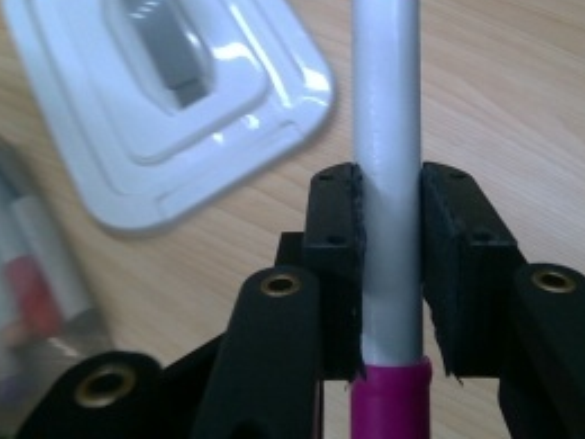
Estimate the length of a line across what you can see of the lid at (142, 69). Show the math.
Real size ≈ 17.0 cm
Edge pixels: (46, 117), (285, 0)
Size in the image = √((285 - 46)² + (117 - 0)²) = 266 px
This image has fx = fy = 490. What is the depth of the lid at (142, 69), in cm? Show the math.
Distance from the camera = focal length × real size / size in the image = 490 × 17.0 / 266 = 31.3 cm
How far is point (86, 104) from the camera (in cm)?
31.2
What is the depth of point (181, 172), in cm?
29.1
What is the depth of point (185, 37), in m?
0.29
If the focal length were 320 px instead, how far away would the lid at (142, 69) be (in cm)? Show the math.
Distance from the camera = focal length × real size / size in the image = 320 × 17.0 / 266 = 20.5 cm
